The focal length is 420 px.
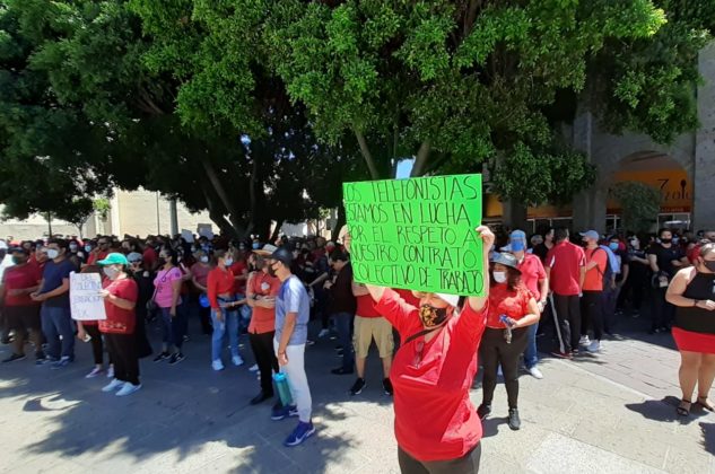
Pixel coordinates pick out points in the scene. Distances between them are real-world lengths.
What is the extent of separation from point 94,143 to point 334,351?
8.27 m

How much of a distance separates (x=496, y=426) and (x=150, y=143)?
36.8ft

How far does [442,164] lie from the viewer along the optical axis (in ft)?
30.9

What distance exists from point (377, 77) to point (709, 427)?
5.47 meters

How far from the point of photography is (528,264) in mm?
4766

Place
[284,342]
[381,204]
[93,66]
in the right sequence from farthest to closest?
[93,66], [284,342], [381,204]

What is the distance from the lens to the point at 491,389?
4262mm

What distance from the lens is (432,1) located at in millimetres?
5305

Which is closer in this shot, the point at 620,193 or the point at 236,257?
the point at 236,257

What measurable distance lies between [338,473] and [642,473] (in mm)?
2450

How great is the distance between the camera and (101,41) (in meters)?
7.34

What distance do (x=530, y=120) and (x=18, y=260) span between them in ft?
28.2

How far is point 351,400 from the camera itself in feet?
16.5

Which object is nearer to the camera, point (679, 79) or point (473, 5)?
point (473, 5)

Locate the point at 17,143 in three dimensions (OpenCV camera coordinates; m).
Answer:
(-7.41, -2.03, 9.26)

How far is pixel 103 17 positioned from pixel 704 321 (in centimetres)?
972

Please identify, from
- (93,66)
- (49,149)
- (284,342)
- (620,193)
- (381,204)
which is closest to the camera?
(381,204)

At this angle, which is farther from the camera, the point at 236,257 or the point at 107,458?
the point at 236,257

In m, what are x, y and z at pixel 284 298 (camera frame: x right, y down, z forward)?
(-0.70, 0.59, 4.07)

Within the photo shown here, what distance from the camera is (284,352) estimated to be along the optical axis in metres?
3.98

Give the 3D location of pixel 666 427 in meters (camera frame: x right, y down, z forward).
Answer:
(3.02, 1.86, 4.14)

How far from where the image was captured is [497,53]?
20.5ft

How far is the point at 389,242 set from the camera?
2.72m
